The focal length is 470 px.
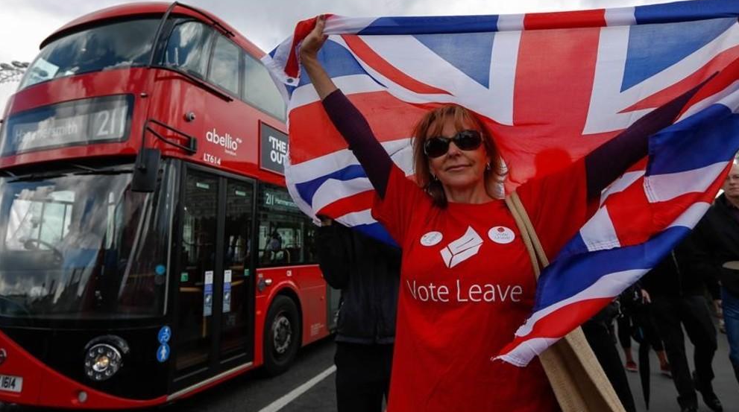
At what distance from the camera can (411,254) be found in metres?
1.55

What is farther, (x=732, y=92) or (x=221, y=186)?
(x=221, y=186)

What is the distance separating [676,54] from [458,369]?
59.9 inches

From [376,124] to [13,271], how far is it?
3.65 m

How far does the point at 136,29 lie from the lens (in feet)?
15.3

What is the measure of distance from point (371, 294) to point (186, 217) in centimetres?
265

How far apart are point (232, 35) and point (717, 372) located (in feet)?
23.3

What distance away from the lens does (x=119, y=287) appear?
3.82 metres

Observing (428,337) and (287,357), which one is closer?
(428,337)

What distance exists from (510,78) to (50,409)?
17.4ft

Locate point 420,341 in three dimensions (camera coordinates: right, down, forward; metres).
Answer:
(0.15, 0.42, 1.46)

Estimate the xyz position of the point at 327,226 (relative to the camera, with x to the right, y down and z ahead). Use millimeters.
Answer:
(-211, 103, 2320)

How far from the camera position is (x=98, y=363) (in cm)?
365

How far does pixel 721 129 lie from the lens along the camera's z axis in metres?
1.52

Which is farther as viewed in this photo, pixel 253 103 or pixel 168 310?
pixel 253 103

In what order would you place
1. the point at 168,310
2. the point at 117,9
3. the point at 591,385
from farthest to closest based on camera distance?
the point at 117,9 → the point at 168,310 → the point at 591,385

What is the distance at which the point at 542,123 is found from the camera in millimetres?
2094

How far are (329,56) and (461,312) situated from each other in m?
1.60

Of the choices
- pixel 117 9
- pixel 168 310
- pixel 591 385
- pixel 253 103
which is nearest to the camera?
pixel 591 385

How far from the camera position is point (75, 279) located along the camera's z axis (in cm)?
380

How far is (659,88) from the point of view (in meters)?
1.91

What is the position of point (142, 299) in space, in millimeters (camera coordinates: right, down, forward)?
(-1917, 785, 3892)

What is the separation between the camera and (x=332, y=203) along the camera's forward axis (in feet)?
7.64
